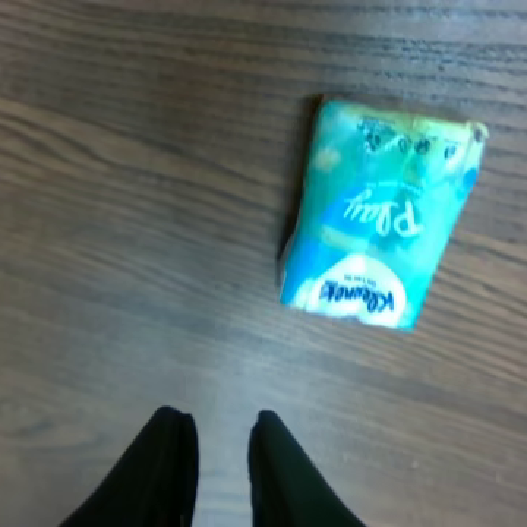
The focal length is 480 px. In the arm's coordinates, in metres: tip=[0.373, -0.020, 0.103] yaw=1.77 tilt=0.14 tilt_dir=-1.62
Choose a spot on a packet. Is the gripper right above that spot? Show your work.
Packet: at (393, 166)
Where the gripper would land: (251, 238)
Error right in the picture ≈ 0.044 m
Error up in the picture ≈ 0.038 m
Picture right, in the arm's axes = (cos(yaw), sin(yaw)) = (cos(1.77), sin(1.77)) = (-0.198, 0.980)
Picture up, in the arm's axes = (-sin(yaw), cos(yaw)) = (-0.980, -0.198)
Move = error right × picture right + error up × picture up = 0.044 × (-0.198, 0.980) + 0.038 × (-0.980, -0.198) = (-0.046, 0.036) m
New position = tip + move = (0.373, -0.020) + (-0.046, 0.036) = (0.327, 0.016) m
Distance to move = √((-0.046)² + 0.036²) = 0.058 m
Lined up (within 0.02 m)? 0.058 ≥ 0.02, so no
